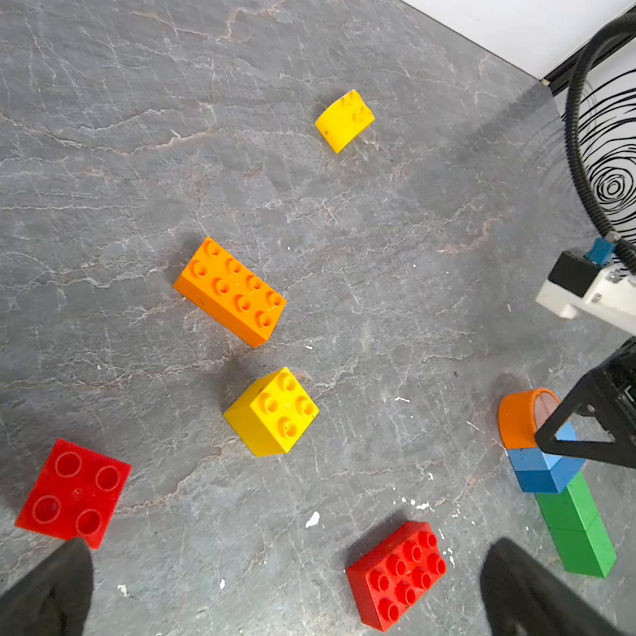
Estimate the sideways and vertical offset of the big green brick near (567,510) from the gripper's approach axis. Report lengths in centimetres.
right: 24.2, then down: 20.8

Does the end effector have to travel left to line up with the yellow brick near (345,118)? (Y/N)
N

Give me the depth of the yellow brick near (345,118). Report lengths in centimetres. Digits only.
35.2

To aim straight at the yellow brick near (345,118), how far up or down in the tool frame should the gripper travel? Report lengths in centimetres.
up: 7.7

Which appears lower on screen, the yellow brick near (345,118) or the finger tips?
the finger tips

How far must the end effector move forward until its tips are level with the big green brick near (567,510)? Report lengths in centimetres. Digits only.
18.3

